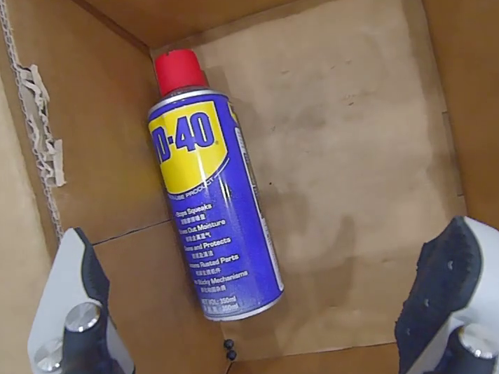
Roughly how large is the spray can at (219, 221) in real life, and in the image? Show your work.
Physical span ≈ 19.4 cm
Endpoints: (172, 51), (246, 317)
Apparent span = sqrt((246 - 172)^2 + (317 - 51)^2) = 276 px
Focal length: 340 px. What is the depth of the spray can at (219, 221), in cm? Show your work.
Depth = focal length * physical span / apparent span = 340 * 19.4 / 276 = 23.9 cm
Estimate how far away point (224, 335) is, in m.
0.303
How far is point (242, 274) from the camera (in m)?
0.229
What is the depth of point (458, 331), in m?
0.070
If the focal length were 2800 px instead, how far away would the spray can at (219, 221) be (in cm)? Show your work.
Depth = focal length * physical span / apparent span = 2800 * 19.4 / 276 = 196.8 cm
